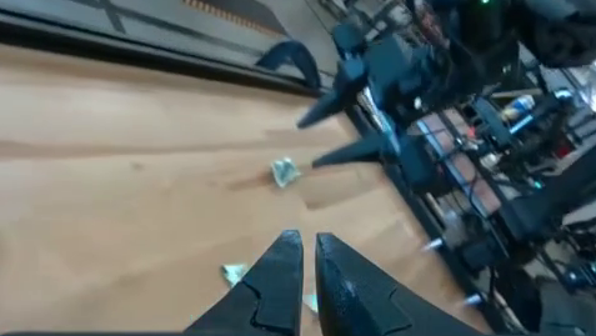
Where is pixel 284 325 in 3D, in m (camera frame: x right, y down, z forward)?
(-0.002, 0.024, 0.061)

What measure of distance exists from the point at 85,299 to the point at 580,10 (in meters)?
0.427

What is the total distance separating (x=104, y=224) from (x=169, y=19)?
6.509 ft

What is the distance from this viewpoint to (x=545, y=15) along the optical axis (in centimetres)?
34.8

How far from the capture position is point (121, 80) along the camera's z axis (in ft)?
1.119

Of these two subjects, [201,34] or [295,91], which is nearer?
[295,91]

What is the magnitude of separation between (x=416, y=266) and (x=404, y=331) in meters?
0.560

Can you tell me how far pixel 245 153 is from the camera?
16.66 inches

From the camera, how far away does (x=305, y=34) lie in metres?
3.562

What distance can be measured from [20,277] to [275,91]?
0.430 metres

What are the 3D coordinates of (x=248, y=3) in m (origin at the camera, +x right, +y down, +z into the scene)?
(-0.366, -1.193, 2.957)

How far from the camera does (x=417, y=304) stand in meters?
0.068

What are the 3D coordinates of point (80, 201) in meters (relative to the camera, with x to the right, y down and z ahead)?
(-0.136, 0.021, 0.245)

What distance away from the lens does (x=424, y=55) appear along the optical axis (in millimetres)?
362

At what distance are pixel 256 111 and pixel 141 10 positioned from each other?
5.451 feet

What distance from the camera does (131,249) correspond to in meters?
0.253

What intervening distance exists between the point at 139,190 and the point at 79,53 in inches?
5.01

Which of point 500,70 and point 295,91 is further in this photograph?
point 295,91

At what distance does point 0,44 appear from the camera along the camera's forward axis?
0.878ft

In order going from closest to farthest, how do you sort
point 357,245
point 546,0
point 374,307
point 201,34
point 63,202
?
point 374,307, point 63,202, point 546,0, point 357,245, point 201,34

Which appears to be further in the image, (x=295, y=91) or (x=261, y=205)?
(x=295, y=91)

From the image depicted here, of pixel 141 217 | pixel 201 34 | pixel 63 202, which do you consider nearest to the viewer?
pixel 63 202

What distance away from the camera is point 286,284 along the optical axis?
74 mm
